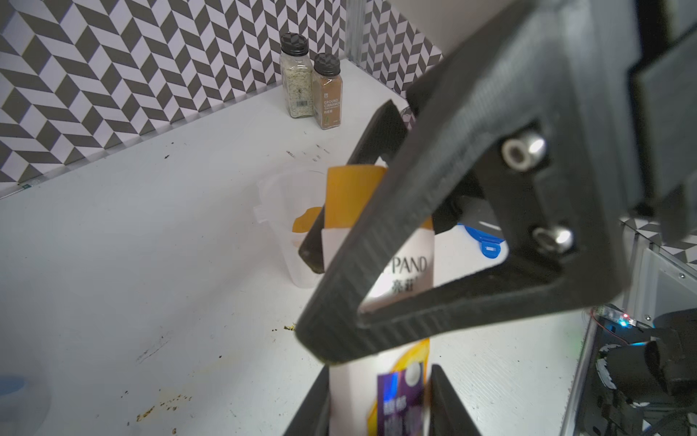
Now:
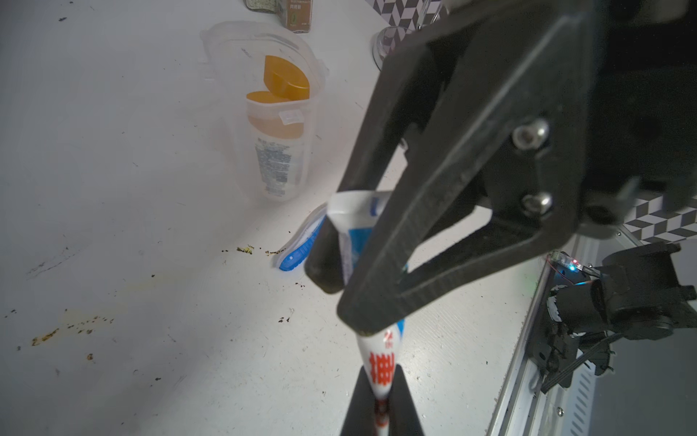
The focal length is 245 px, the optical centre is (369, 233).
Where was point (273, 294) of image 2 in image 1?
[314, 368]
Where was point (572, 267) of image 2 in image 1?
[623, 323]
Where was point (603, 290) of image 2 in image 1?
[659, 355]
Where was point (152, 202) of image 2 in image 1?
[219, 291]
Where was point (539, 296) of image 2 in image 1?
[586, 357]
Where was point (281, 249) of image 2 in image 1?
hidden
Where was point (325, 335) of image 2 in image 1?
hidden
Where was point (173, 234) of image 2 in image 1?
[234, 318]
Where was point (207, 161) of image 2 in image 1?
[259, 250]
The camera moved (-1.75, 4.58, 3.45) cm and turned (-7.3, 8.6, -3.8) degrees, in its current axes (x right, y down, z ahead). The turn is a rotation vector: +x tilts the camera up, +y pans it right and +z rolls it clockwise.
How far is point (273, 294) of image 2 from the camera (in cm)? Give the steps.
In image 1: (314, 368)
Lens distortion: small, but non-square pixels can throw off triangulation
Depth by eye ≈ 25.0 cm
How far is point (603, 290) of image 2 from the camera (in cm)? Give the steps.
In image 1: (659, 355)
Lens distortion: small, but non-square pixels can throw off triangulation
Depth by eye ≈ 30.1 cm
